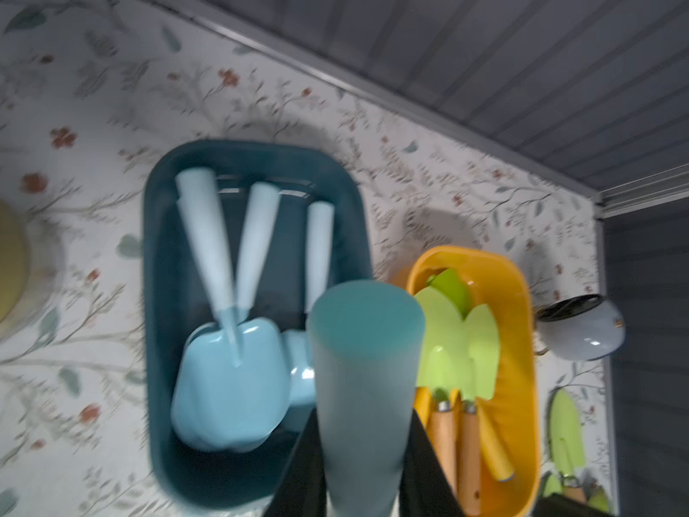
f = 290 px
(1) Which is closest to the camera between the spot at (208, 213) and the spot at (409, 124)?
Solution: the spot at (208, 213)
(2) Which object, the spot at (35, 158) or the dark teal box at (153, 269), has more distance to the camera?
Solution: the spot at (35, 158)
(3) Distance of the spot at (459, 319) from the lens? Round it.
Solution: 31 centimeters
